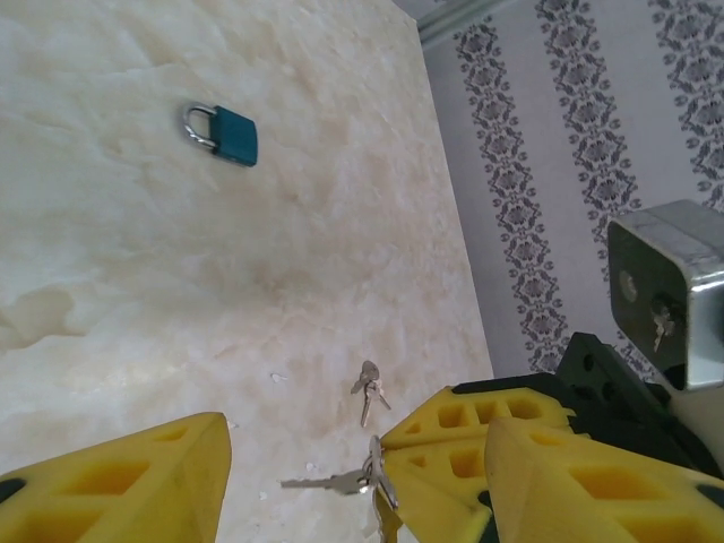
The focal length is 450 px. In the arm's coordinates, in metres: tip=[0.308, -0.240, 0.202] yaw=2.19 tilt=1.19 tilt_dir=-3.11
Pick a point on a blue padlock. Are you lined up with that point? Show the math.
Blue padlock: pixel (220, 134)
Going straight down, the gripper lands at: (9, 453)
Gap right in the image ≈ 0.062 m
Gap up in the image ≈ 0.214 m
Image right, in the arm's axes = (cos(yaw), sin(yaw)) = (cos(2.19), sin(2.19)) = (-0.580, 0.814)
Image up, in the arm's axes = (-sin(yaw), cos(yaw)) = (-0.814, -0.580)
Move = gap right * image right + gap up * image up = 0.062 * (-0.580, 0.814) + 0.214 * (-0.814, -0.580) = (-0.210, -0.074) m
New position = tip + move = (0.308, -0.240) + (-0.210, -0.074) = (0.098, -0.314) m
Length of the move = sqrt((-0.210)^2 + (-0.074)^2) = 0.223 m
Lined up (within 0.02 m)? 0.223 >= 0.02, so no
